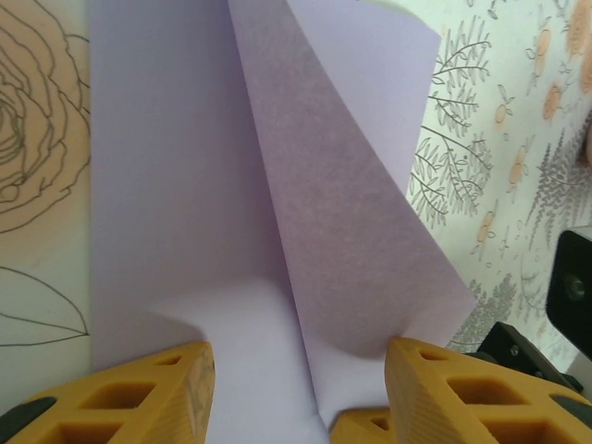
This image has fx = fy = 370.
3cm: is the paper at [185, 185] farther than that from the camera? yes
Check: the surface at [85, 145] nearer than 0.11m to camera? yes
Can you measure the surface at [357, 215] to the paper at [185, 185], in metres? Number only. 0.04
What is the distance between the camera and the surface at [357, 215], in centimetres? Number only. 8
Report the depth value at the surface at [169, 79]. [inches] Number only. 3
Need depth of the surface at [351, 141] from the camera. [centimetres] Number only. 7
